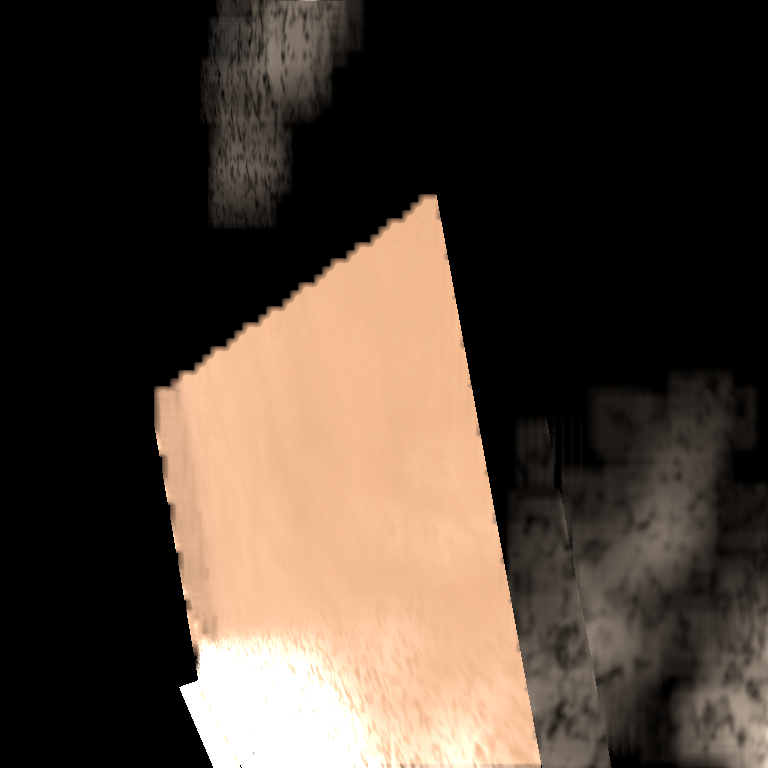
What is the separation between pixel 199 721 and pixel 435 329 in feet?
10.192

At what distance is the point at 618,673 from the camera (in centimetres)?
76.2

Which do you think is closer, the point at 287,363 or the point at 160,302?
the point at 287,363

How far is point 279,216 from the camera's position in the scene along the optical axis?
118.6cm

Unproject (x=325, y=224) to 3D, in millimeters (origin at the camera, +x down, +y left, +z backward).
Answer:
(-259, 95, -1000)

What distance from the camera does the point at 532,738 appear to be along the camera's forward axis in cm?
70.6

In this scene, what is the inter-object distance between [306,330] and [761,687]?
2.979 ft

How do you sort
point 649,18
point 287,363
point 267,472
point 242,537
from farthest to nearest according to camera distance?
point 242,537 > point 267,472 > point 287,363 > point 649,18

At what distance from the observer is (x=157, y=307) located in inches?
108.53

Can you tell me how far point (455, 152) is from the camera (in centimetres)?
73.0

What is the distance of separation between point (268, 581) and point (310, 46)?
1.322 meters

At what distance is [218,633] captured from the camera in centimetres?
262.0

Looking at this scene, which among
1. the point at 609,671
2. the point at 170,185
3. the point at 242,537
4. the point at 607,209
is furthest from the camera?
the point at 170,185

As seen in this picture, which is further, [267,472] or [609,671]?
[267,472]

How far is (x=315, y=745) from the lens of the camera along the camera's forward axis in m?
1.529

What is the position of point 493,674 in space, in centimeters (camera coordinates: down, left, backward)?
(35.8, -13.5, -75.8)

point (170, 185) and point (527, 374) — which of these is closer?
point (527, 374)

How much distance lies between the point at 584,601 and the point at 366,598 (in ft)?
1.478

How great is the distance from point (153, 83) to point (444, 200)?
178.9 centimetres

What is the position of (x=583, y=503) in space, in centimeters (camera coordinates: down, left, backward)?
(14.8, -24.8, -76.4)

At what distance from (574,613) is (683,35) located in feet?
2.849

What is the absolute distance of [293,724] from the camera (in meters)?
1.696

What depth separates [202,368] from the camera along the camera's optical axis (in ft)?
6.783
